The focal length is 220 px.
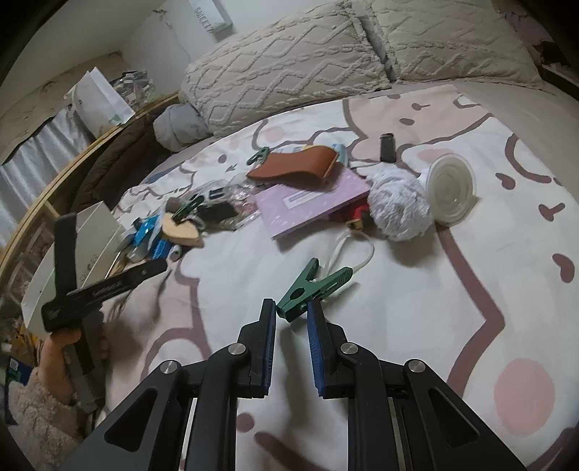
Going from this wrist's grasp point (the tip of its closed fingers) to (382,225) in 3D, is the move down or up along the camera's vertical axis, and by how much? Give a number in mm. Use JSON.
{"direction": "up", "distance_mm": 52}

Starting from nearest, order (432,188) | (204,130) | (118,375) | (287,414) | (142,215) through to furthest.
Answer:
(287,414), (432,188), (118,375), (142,215), (204,130)

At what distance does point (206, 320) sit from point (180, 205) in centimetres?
22.7

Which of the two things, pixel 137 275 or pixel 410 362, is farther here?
pixel 137 275

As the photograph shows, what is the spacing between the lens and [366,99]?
32.7 cm

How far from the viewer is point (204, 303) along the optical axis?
0.18 m

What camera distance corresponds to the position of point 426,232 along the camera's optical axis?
148 millimetres

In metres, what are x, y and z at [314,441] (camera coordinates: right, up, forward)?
(0.012, -0.099, 0.083)

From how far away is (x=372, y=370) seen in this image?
64 mm

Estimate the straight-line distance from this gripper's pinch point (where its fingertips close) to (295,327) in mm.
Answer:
14

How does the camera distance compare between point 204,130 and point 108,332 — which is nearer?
point 108,332

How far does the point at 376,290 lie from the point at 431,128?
0.26 metres

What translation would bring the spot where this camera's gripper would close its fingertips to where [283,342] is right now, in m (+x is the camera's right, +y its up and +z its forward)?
(-0.006, -0.022, 0.003)

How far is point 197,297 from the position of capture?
0.612 ft

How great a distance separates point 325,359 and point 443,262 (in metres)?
0.11

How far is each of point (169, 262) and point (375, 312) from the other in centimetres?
25.5

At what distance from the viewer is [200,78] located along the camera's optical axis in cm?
59.3

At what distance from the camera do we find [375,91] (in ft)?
1.72

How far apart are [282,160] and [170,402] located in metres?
0.23

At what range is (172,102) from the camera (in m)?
1.01

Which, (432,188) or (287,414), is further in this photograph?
(432,188)

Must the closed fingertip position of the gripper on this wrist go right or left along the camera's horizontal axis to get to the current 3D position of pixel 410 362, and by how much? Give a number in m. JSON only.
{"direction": "right", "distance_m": 0.042}

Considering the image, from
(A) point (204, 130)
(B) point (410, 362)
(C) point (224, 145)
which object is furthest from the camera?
(A) point (204, 130)

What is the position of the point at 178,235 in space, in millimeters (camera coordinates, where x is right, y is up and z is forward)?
(-141, 18, 253)

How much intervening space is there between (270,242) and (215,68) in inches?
30.69

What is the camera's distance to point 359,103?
327 mm

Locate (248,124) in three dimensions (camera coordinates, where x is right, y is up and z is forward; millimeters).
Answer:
(-152, 442, 694)
